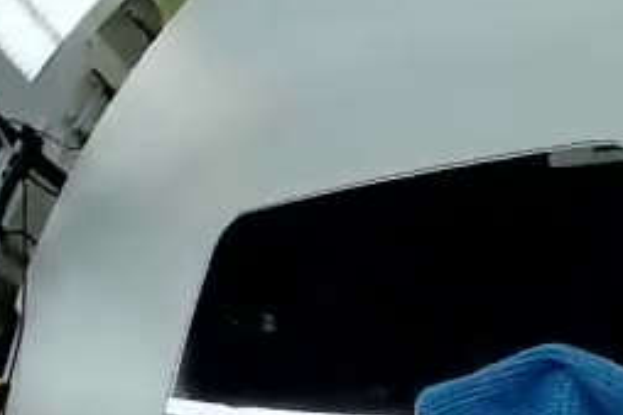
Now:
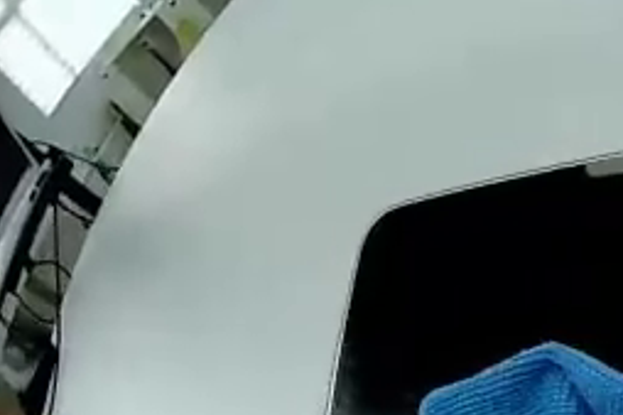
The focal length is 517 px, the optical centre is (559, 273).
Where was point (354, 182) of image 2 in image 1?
[224, 188]
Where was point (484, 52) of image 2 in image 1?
[334, 76]
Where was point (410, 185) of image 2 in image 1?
[254, 194]
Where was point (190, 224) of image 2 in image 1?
[120, 211]
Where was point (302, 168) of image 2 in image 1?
[197, 171]
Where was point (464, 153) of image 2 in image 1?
[292, 169]
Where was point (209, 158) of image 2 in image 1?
[143, 152]
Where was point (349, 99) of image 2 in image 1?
[240, 111]
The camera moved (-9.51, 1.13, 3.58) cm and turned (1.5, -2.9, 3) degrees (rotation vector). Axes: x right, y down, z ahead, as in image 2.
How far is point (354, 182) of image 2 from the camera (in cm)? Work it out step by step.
Match in image 1: (224, 188)
Lens distortion: too large to triangulate
Estimated depth ~ 25.2 cm
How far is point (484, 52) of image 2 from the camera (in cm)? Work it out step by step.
Match in image 1: (334, 76)
Lens distortion: too large to triangulate
Estimated depth ~ 26.9 cm
